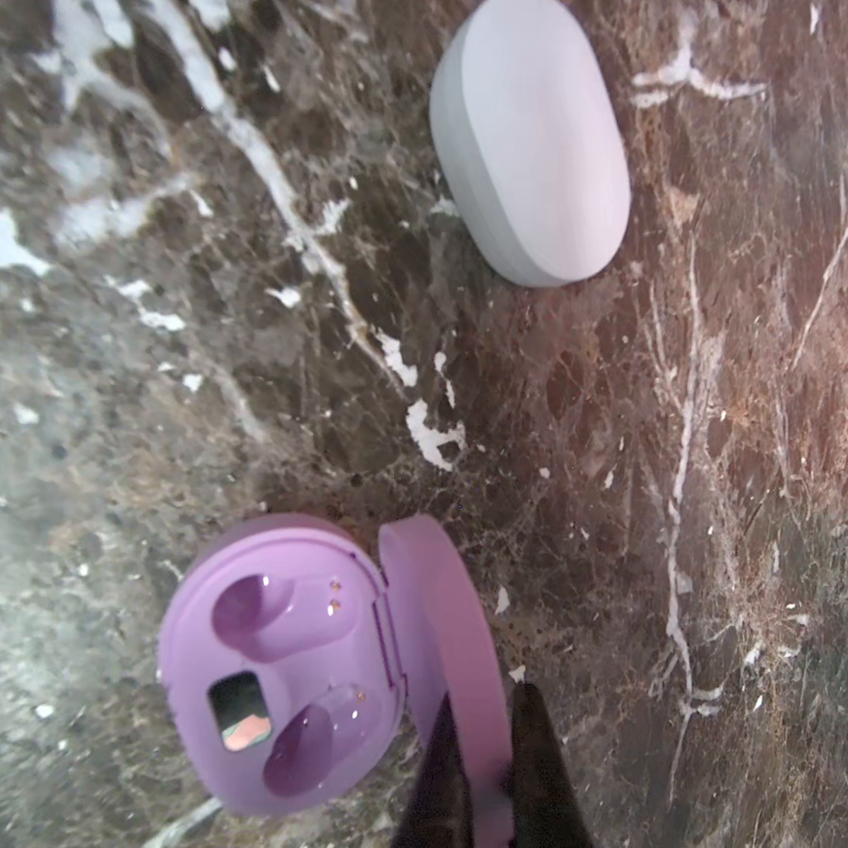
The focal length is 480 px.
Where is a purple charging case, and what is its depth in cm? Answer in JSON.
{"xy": [290, 661], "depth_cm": 9.1}
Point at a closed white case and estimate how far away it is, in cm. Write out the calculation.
Pixel: (528, 140)
Edge pixels: (442, 169), (614, 114)
Size in pixels = √((614 − 442)² + (169 − 114)²) = 181 px
True size ≈ 4.4 cm
Distance from the camera = focal length × true size ÷ size in pixels = 480 × 4.4 ÷ 181 = 11.7 cm
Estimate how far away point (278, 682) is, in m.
0.089
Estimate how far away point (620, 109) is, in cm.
14.9
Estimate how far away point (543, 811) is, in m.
0.062
